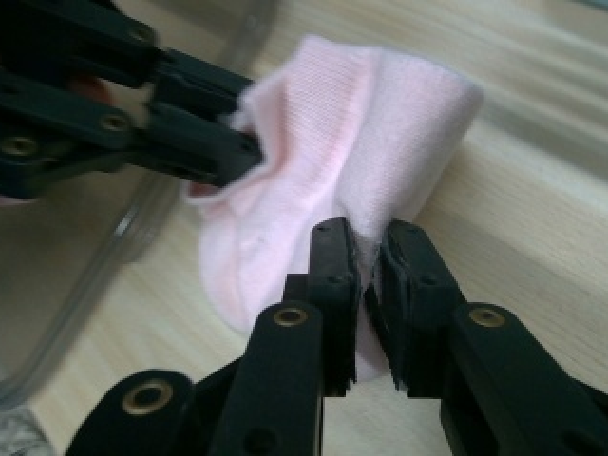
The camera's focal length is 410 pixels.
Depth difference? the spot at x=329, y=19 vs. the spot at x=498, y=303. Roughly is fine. Approx. 4cm.
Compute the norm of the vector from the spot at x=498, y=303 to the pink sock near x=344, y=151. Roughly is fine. Approx. 6cm.
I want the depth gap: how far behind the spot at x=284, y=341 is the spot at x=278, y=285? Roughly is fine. Approx. 5cm.
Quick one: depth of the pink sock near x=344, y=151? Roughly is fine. Approx. 10cm.
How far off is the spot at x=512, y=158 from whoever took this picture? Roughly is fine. Approx. 12cm.
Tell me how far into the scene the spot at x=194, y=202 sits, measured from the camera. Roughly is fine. Approx. 15cm.
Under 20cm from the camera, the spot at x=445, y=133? Yes.
